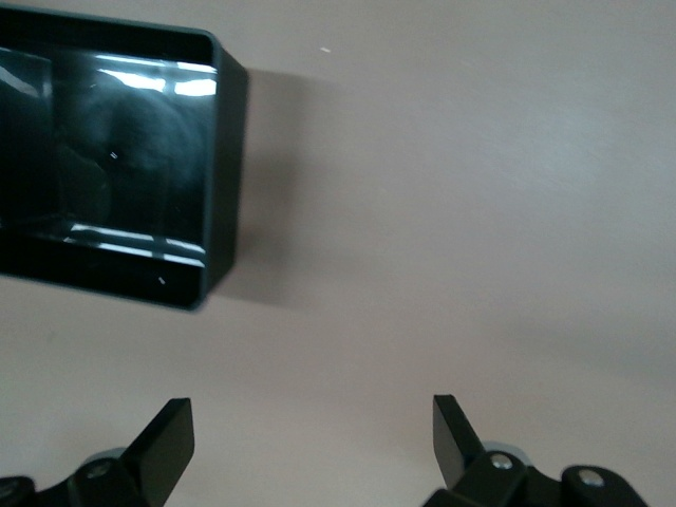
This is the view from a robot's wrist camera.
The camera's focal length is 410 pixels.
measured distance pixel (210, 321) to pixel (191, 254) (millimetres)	85
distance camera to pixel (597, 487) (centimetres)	9.1
